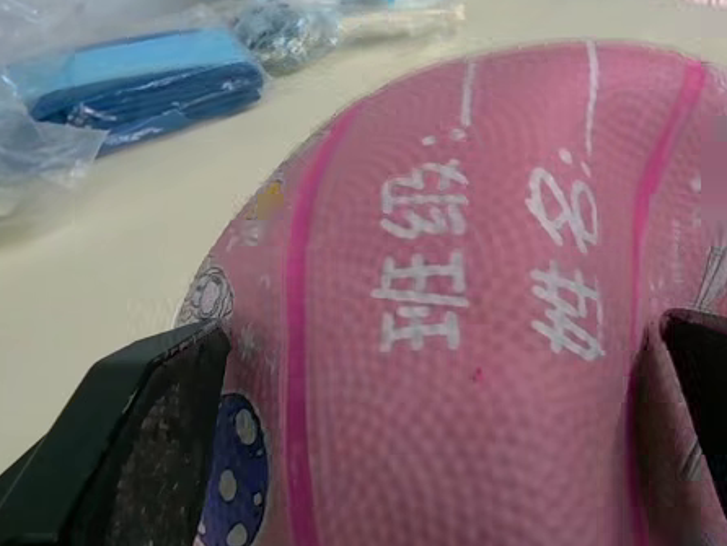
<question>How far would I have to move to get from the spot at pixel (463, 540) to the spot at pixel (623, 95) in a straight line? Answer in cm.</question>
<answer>7.6</answer>
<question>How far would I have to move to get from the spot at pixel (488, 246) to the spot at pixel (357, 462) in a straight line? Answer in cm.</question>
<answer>3.1</answer>
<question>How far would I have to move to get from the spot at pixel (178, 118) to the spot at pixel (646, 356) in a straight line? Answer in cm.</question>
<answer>44.8</answer>
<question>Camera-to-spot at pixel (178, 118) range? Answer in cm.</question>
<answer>48.4</answer>
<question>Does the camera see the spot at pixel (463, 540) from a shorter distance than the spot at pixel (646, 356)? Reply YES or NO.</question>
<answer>YES</answer>
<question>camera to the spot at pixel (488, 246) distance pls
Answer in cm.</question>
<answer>8.1</answer>
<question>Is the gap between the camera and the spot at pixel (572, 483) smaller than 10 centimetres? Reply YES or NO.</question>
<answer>YES</answer>
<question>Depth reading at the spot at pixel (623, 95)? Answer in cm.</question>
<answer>10.4</answer>
